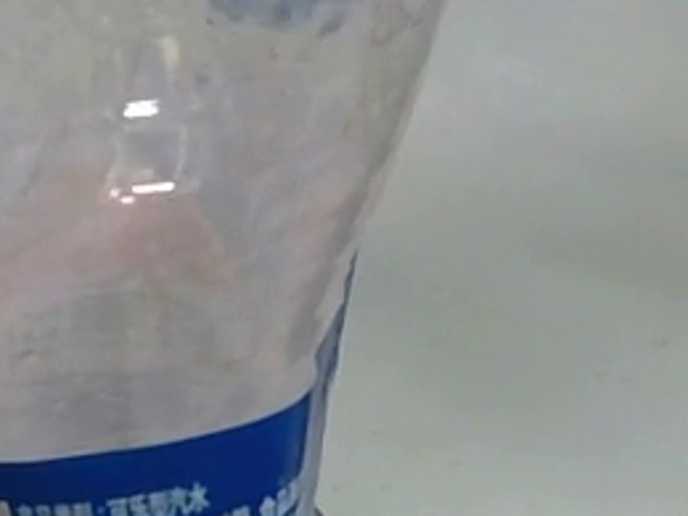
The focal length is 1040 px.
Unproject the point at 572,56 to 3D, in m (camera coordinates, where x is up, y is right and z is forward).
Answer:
(0.088, 0.099, 0.495)

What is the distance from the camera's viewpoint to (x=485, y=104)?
0.489m

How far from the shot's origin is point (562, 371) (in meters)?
0.431

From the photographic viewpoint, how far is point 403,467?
1.376 feet

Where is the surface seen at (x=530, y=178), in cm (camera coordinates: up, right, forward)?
(3.3, 7.8, 47.0)

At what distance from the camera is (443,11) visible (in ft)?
1.678

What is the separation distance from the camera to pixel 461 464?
0.418 meters

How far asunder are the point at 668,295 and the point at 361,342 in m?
0.123

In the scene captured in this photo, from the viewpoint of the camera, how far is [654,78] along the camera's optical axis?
48.5 cm

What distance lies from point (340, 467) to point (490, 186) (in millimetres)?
140

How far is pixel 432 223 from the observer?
46.6 centimetres

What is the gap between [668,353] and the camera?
1.412 feet

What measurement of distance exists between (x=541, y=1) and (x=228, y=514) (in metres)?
0.464

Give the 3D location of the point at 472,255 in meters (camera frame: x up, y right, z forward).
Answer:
(0.000, 0.053, 0.457)

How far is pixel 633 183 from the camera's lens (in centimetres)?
46.4
